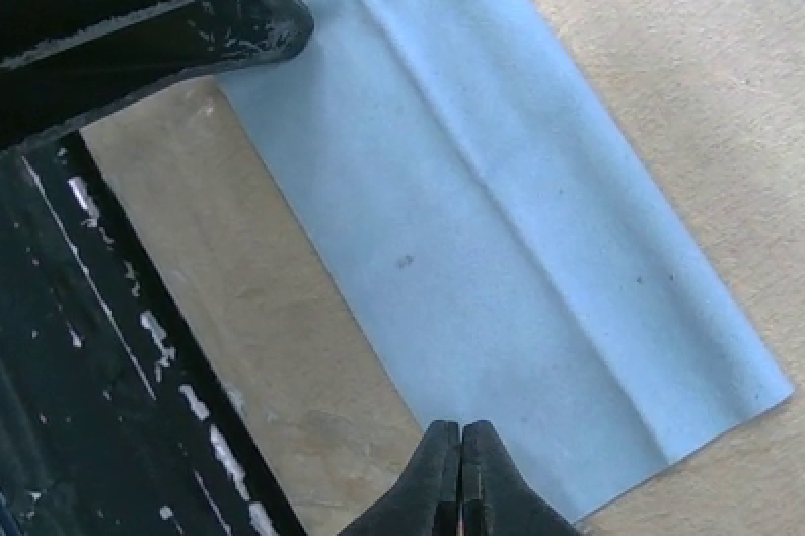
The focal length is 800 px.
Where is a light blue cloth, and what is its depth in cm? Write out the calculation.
Location: (528, 291)
Endpoints: (341, 291), (605, 112)
Apparent size = √((605 - 341)² + (291 - 112)²) = 319 px
True size ≈ 6.7 cm
Distance = focal length · true size / apparent size = 800 · 6.7 / 319 = 16.8 cm
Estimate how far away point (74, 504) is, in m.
0.190
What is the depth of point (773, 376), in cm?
15.1
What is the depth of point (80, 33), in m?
0.125
